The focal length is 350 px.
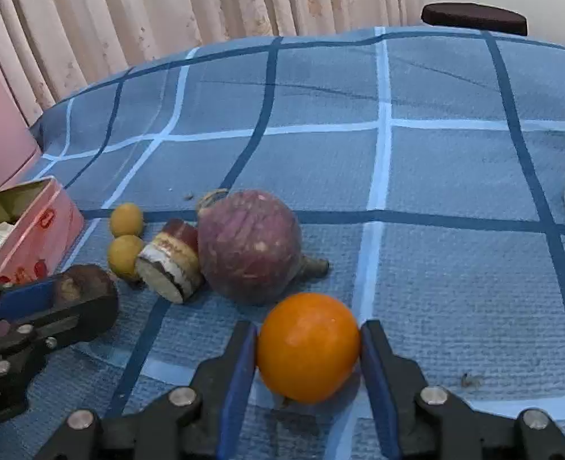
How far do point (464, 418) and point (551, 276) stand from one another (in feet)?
0.39

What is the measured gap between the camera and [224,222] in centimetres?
13.9

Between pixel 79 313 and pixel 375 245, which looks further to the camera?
pixel 375 245

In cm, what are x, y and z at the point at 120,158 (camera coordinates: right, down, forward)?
(-16.5, -7.2, 32.0)

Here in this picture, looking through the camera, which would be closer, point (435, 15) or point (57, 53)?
point (57, 53)

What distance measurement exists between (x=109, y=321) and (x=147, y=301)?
3.2 centimetres

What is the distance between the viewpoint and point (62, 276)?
157 millimetres

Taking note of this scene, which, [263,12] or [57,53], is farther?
[263,12]

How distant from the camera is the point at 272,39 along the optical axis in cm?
32.1

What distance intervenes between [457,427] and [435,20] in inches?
79.04

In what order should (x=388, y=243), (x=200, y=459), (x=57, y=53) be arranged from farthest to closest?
1. (x=57, y=53)
2. (x=388, y=243)
3. (x=200, y=459)

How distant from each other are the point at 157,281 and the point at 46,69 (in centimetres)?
108.8

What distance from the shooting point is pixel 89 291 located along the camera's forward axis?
0.486ft

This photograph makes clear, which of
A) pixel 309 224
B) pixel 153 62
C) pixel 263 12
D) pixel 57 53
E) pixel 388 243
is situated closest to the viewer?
pixel 388 243

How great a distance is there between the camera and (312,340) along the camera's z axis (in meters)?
0.10

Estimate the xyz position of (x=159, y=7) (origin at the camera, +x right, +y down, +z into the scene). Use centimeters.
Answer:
(-45.1, -79.6, 100.6)

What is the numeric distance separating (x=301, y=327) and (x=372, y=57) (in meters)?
0.26

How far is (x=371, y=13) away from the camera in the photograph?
5.558 ft

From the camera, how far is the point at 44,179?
231 millimetres

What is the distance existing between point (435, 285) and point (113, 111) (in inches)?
15.79

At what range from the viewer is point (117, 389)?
5.59 inches

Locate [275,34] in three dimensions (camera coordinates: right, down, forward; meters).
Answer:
(-0.043, -0.831, 1.317)

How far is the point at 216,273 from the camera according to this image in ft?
0.46
